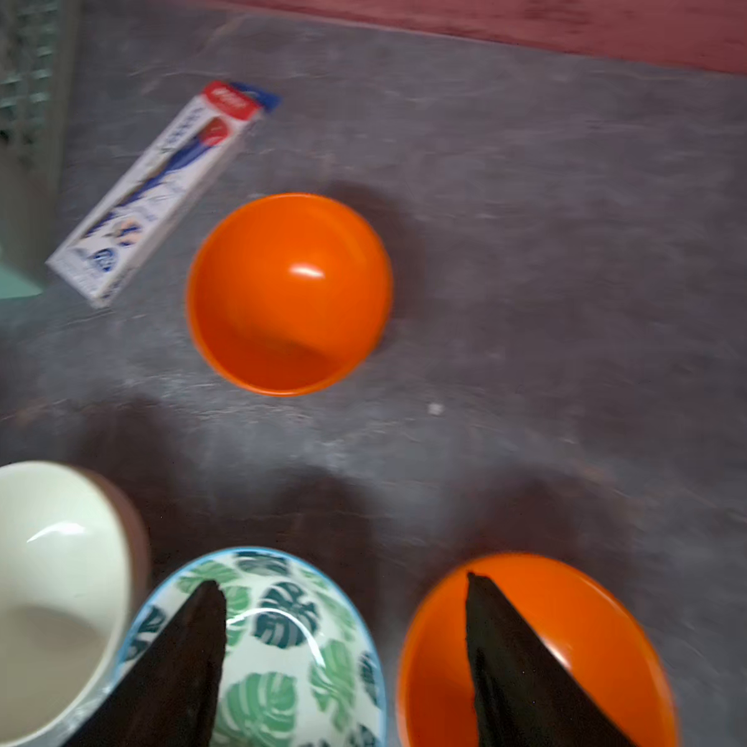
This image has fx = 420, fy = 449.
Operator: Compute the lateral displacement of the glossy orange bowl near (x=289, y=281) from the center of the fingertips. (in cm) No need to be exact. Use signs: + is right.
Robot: -3
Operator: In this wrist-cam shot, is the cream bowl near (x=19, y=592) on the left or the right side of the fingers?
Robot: left
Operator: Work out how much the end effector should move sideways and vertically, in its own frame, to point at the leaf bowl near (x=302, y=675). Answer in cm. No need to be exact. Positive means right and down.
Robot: (-2, 15)
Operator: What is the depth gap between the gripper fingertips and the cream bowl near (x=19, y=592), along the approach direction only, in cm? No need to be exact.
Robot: 9
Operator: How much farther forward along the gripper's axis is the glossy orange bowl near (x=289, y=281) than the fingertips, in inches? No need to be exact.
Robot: 8
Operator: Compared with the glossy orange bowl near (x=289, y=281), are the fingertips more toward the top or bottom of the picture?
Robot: bottom
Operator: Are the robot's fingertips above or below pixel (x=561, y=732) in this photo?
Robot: above
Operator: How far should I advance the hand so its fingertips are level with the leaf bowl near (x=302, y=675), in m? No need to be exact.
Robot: 0.07
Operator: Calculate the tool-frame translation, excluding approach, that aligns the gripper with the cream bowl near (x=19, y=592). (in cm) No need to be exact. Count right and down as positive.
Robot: (-17, 12)
